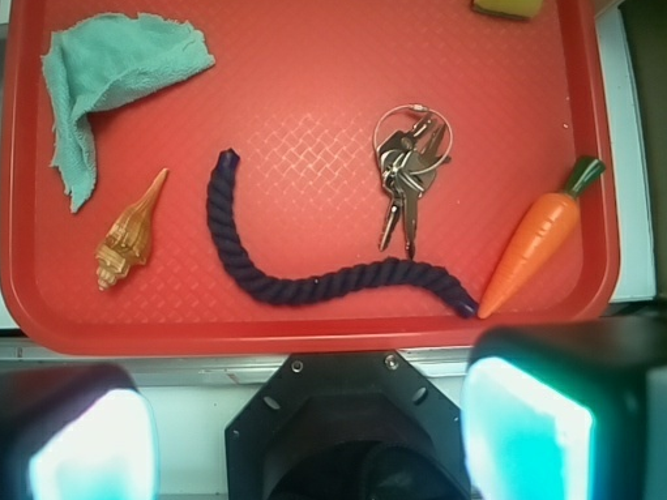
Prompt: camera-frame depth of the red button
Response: red button not visible

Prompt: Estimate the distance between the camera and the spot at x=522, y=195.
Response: 11.8 inches

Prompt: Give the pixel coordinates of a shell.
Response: x=131, y=235

